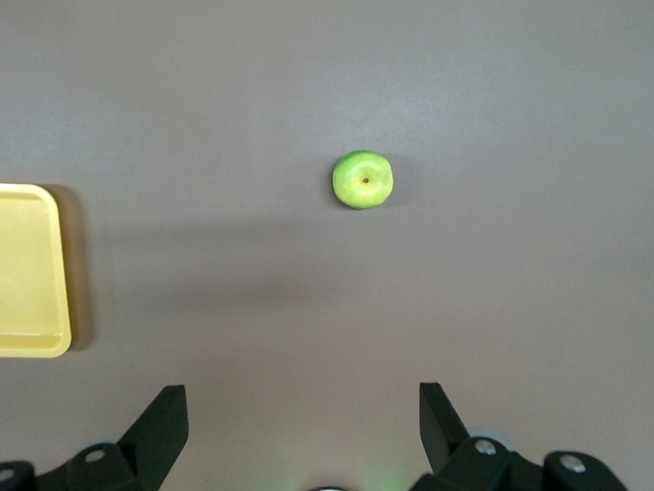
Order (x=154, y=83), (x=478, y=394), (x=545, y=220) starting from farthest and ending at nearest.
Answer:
(x=478, y=394), (x=545, y=220), (x=154, y=83)

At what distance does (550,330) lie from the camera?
62.2 cm

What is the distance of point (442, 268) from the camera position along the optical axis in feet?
1.97

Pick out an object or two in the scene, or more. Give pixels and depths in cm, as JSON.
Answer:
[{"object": "tray", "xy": [32, 267], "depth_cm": 60.1}]

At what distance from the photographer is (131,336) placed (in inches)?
24.65

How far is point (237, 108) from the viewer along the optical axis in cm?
55.3

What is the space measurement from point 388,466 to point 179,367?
0.39 meters

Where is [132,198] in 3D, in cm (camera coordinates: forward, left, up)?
(58.0, 29.1, 7.1)

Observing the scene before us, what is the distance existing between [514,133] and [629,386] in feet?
1.51

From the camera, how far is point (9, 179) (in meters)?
0.57

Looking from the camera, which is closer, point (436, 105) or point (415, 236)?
point (436, 105)

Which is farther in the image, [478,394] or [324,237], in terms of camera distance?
[478,394]

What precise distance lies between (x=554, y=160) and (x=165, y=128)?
55.9 cm

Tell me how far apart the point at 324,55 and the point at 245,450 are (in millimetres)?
637

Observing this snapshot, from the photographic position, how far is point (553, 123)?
1.820ft

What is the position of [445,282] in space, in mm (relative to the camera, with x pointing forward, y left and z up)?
(606, -177, -55)

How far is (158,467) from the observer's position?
12.6 centimetres

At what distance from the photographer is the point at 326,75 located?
1.781ft
